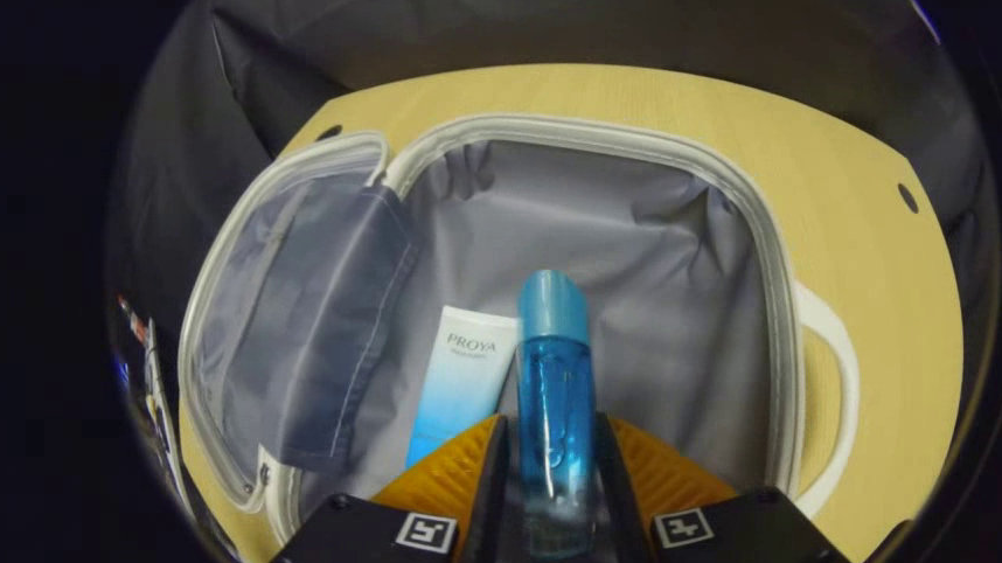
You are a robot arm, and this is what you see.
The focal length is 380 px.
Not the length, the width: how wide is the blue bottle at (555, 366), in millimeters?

29

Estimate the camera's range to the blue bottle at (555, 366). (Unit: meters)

0.142

